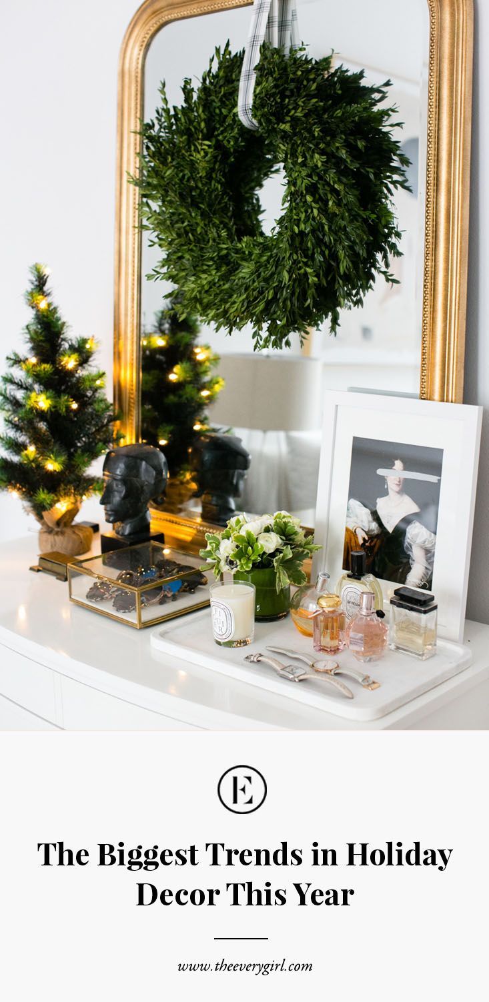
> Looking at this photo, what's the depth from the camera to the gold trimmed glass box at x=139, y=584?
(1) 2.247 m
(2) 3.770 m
(1)
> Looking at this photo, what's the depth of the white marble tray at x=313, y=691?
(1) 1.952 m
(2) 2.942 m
(1)
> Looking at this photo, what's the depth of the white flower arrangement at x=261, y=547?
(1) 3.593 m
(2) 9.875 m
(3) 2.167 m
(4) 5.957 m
(3)
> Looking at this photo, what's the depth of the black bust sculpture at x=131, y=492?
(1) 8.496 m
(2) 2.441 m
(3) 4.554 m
(2)
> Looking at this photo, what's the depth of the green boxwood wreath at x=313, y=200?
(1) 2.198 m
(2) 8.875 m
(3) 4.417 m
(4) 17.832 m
(1)
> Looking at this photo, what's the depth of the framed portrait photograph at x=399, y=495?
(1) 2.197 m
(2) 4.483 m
(1)
